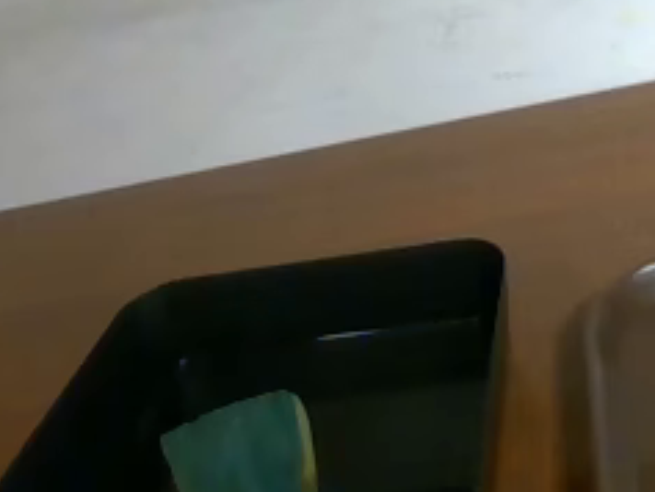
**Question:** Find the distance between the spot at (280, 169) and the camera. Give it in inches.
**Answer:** 25.7 inches

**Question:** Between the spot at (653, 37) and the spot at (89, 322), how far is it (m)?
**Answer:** 0.396 meters

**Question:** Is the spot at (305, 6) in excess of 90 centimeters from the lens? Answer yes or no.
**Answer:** no

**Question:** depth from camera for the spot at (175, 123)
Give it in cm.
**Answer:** 68.1 centimeters

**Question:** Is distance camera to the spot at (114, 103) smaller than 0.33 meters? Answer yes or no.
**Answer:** no

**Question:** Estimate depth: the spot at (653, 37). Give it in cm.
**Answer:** 57.1 centimeters

